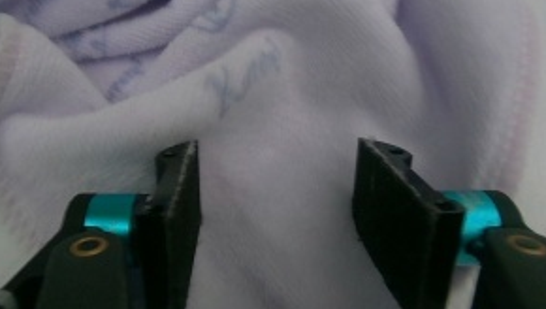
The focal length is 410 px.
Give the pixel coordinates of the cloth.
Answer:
[215,48]

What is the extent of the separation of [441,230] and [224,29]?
0.271 feet

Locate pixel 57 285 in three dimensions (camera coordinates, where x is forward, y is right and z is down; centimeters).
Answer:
(5.4, -3.0, 1.8)

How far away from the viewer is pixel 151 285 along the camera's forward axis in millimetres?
70

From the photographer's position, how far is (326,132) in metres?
0.12

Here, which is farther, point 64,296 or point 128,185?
point 128,185

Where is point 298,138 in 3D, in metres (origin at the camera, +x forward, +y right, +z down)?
(0.120, 0.007, -0.005)

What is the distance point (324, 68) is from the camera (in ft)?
0.41

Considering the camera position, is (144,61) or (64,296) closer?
(64,296)

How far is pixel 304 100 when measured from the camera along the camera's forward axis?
4.86 inches

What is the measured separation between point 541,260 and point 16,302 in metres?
0.08

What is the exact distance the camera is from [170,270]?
7.0 centimetres

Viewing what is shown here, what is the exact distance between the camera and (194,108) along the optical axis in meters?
0.11

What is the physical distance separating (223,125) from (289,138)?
1.9 cm

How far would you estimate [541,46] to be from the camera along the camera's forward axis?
0.451 feet

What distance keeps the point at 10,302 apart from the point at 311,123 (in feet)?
0.28

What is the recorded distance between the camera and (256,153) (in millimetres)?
118
